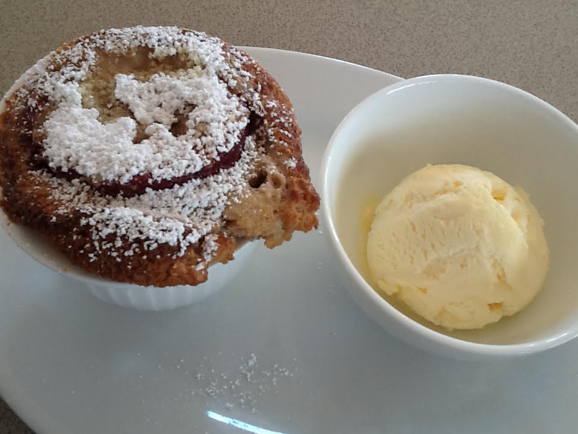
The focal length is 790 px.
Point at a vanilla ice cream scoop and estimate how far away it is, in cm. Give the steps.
Position in the image: (457, 246)
Edge pixels: (372, 222), (546, 269)
Apparent span = √((546 − 372)² + (269 − 222)²) = 180 px
Real span ≈ 5.6 cm
Depth = focal length × real span / apparent span = 790 × 5.6 / 180 = 24.6 cm
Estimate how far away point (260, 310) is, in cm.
24.8
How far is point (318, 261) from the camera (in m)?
0.259
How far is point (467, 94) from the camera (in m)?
0.269
